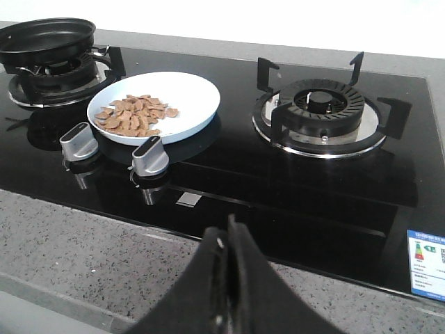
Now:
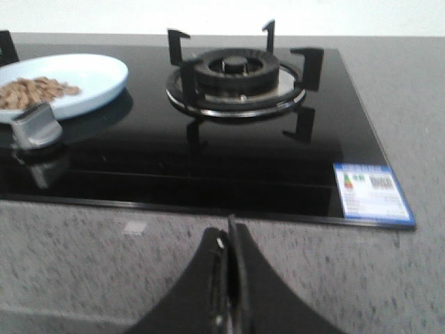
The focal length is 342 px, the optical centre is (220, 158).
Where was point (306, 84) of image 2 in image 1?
[389, 130]
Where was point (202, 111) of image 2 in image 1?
[286, 148]
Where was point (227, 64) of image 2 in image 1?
[312, 100]
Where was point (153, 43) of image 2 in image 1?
[238, 55]
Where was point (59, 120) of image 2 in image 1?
[164, 146]
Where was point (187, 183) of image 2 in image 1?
[271, 228]
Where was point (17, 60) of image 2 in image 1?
[124, 73]
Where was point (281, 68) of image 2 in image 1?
[365, 105]
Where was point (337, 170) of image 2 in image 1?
[410, 236]
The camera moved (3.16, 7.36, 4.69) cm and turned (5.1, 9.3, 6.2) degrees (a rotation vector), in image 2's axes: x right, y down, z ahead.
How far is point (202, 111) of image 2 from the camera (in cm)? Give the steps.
Same point in image 1: (286, 148)
Lens distortion: small
Corrected for the turn = (286, 148) rotated by (-5.1, -9.3, -6.2) degrees = (230, 174)
Shift in y = 174 - 111 = 63 px
Pixels from centre = 174 - 158 = 16 px
Depth = (focal length * move down - pixels from centre * move ahead) / shift = (342 * 7.36 - 16 * 4.69) / 63 = (2517.12 - 75.04) / 63 = 2442.08 / 63 = 38.8 cm
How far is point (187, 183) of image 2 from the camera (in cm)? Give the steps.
Same point in image 1: (271, 228)
Lens distortion: small
Corrected for the turn = (271, 228) rotated by (-5.1, -9.3, -6.2) degrees = (225, 256)
Shift in y = 256 - 183 = 73 px
Pixels from centre = 256 - 158 = 98 px
Depth = (focal length * move down - pixels from centre * move ahead) / shift = (342 * 7.36 - 98 * 4.69) / 73 = (2517.12 - 459.62) / 73 = 2057.5 / 73 = 28.2 cm
